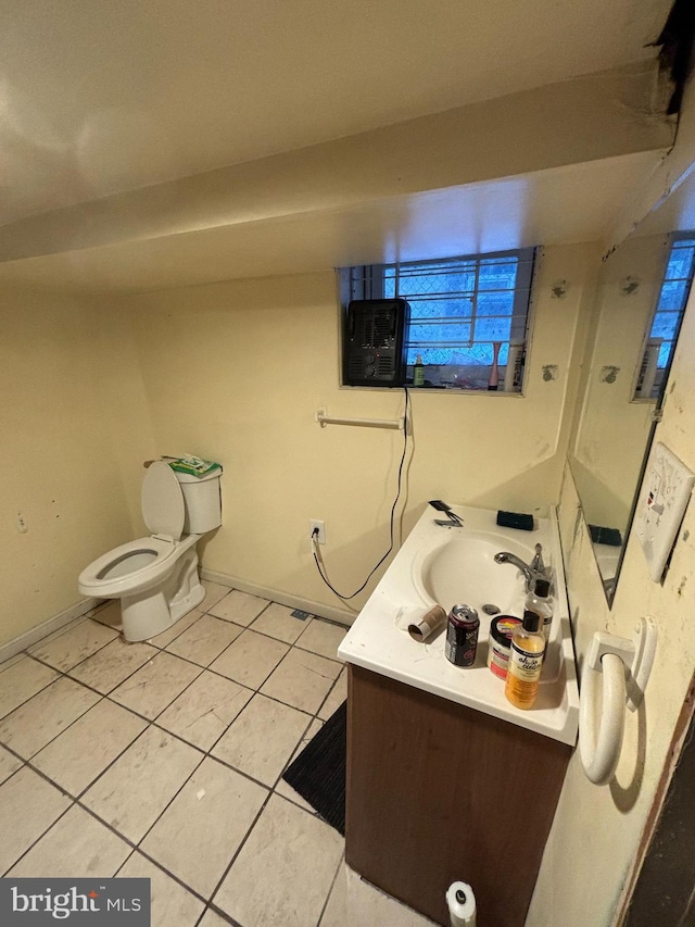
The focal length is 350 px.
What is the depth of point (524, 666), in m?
0.656
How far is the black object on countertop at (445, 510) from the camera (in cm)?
147.3
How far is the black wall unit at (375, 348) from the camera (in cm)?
147.9
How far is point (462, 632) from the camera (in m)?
0.746
